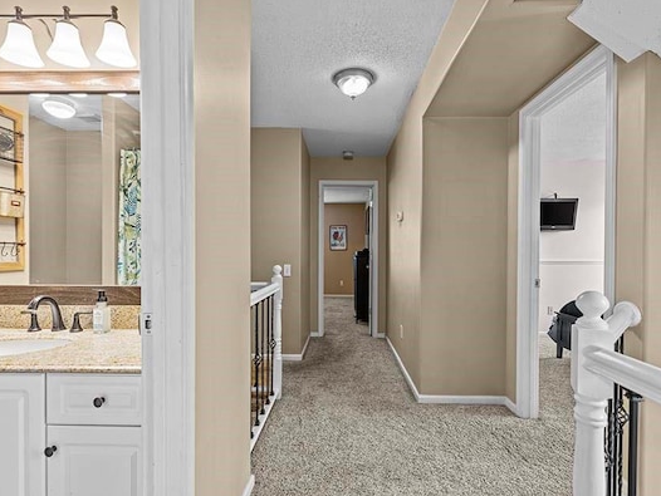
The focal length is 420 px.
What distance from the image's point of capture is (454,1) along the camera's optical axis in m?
2.21

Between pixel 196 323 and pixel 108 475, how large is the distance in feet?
1.73

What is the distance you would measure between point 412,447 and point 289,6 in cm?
258

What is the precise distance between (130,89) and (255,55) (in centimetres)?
116

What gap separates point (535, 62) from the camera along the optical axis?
7.56 feet

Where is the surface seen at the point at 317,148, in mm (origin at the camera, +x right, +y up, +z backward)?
(-161, 1242, -5356)

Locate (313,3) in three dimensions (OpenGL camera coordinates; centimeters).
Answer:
(-9, 127, -226)

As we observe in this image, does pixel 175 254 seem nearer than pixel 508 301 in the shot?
Yes

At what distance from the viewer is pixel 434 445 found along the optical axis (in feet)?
8.17

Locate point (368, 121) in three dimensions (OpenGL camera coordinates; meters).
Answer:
(0.39, 1.26, -4.26)

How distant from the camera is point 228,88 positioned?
1.66 meters

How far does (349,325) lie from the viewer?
6.59 m

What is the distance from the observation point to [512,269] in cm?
312

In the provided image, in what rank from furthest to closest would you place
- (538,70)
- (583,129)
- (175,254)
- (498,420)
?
1. (583,129)
2. (498,420)
3. (538,70)
4. (175,254)

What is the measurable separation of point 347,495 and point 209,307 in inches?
48.5

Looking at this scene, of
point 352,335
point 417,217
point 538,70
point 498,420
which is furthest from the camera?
point 352,335

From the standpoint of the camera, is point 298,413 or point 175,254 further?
point 298,413

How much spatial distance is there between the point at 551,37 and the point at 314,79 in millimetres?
1714

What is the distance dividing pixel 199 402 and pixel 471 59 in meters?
2.11

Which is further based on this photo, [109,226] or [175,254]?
[109,226]

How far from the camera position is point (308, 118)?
4.16m

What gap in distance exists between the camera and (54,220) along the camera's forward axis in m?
2.01

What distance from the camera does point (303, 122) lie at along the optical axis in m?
4.28
